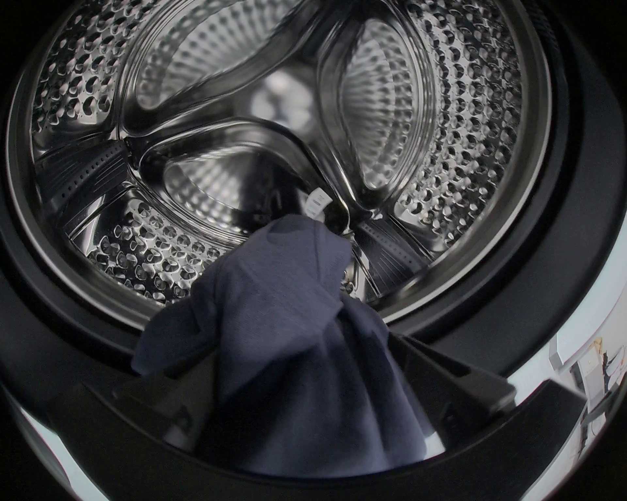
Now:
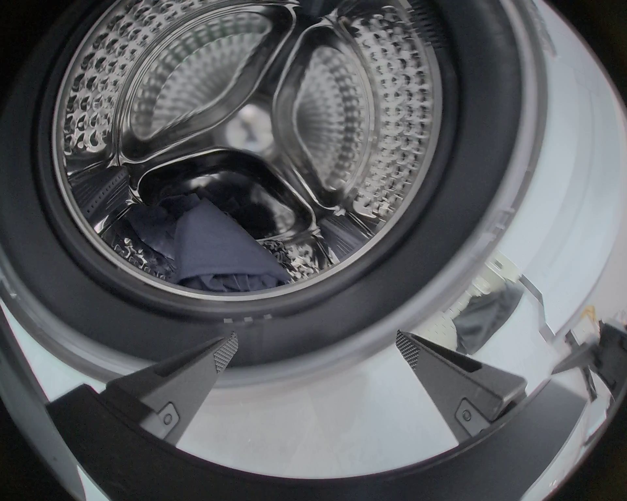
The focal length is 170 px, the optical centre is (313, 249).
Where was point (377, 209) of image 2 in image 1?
[428, 219]
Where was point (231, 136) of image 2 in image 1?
[257, 111]
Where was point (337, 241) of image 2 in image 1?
[379, 251]
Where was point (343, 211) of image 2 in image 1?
[382, 215]
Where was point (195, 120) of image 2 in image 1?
[211, 85]
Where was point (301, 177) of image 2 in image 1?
[341, 169]
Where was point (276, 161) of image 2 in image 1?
[311, 145]
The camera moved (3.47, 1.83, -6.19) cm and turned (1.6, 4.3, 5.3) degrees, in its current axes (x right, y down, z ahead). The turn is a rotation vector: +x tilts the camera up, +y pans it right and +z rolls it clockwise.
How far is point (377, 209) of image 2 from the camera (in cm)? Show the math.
In image 1: (428, 219)
Lens distortion: too large to triangulate
Estimated depth: about 31.4 cm
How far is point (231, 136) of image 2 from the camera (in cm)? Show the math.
In image 1: (257, 111)
Lens distortion: too large to triangulate
Estimated depth: about 22.5 cm
